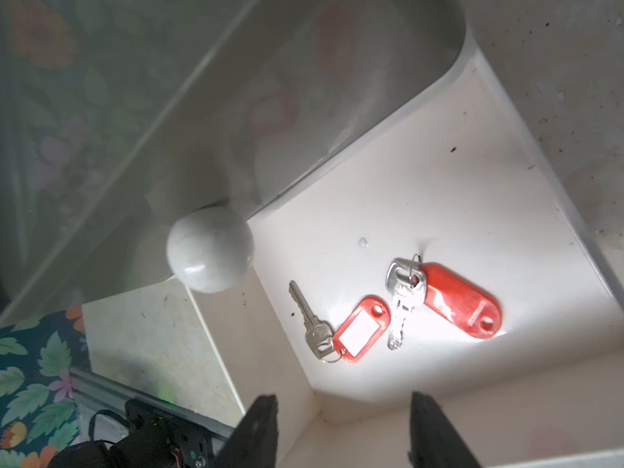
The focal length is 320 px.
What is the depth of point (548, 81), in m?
0.207
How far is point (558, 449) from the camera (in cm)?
11.8
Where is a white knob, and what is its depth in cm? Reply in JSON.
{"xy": [209, 243], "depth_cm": 10.4}
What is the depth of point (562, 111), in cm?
20.5
